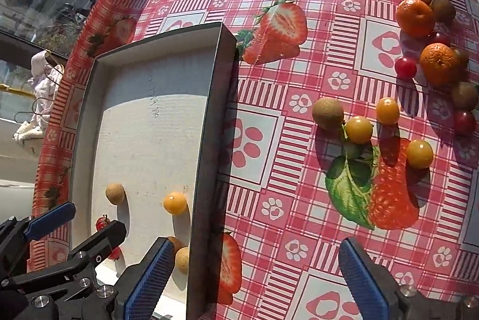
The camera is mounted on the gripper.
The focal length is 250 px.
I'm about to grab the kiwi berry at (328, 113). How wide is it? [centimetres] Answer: The real width of the kiwi berry at (328, 113) is roughly 2.5 cm.
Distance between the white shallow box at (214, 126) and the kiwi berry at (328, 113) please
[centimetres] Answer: The distance of the white shallow box at (214, 126) from the kiwi berry at (328, 113) is about 9.7 cm.
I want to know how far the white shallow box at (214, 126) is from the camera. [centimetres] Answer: The estimated depth of the white shallow box at (214, 126) from the camera is 20.9 cm.
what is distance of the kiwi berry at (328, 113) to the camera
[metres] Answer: From where the picture was taken, the kiwi berry at (328, 113) is about 0.175 m away.
